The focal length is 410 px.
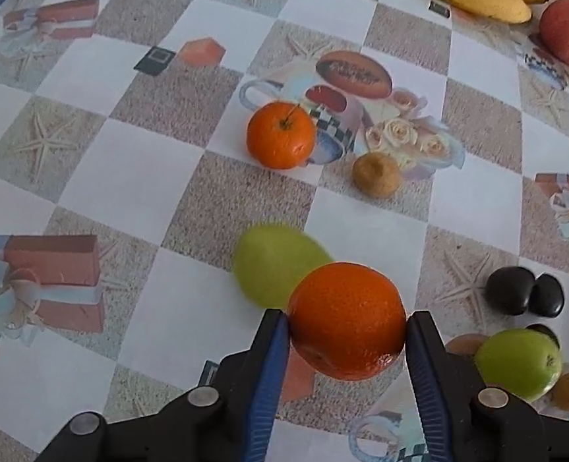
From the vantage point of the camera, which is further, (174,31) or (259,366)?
(174,31)

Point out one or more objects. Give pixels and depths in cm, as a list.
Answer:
- checkered tablecloth (26, 172): 20.2 cm
- pale green mango-shaped fruit (273, 272): 17.4 cm
- smaller orange tangerine (281, 134): 19.9 cm

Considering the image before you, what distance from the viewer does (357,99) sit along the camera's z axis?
24.7cm

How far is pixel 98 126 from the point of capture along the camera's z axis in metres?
0.218

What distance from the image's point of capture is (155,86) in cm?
23.3

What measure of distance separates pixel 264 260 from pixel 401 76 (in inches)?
6.77

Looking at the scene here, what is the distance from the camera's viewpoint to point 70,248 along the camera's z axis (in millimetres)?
190

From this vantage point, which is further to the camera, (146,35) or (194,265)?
(146,35)

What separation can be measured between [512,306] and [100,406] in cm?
21.4

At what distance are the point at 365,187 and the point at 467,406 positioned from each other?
148 millimetres

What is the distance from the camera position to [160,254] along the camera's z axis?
7.70 inches

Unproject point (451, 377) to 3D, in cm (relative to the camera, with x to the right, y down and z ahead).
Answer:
(4.0, 3.7, 8.9)

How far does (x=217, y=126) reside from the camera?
22.8 centimetres

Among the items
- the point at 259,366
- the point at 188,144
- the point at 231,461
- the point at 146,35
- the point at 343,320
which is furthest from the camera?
the point at 146,35

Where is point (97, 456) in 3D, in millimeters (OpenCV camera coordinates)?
(-39, 44, 66)

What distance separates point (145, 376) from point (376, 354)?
11.2 centimetres

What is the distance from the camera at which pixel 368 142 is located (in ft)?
0.774

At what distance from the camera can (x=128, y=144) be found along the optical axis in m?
0.216
